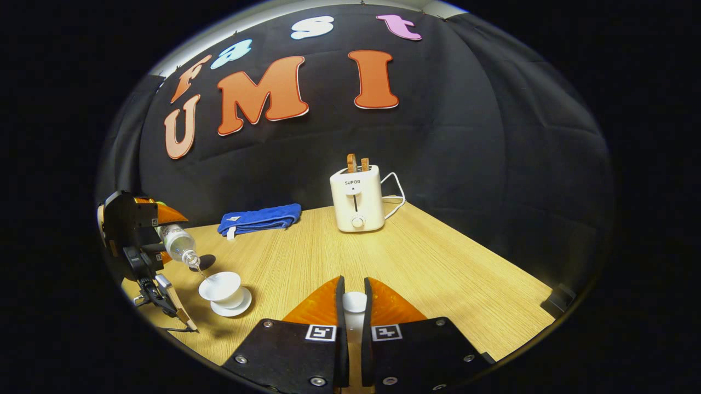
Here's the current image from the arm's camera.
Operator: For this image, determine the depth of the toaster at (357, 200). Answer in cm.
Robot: 43.9 centimetres.
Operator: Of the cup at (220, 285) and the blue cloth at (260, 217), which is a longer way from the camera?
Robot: The blue cloth.
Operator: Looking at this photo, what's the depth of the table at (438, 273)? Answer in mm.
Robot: 251 millimetres.
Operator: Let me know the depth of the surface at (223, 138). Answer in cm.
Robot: 54.2 centimetres.
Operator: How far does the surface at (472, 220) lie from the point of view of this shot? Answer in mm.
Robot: 607 millimetres.
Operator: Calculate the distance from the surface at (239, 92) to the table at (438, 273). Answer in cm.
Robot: 91.3 centimetres.
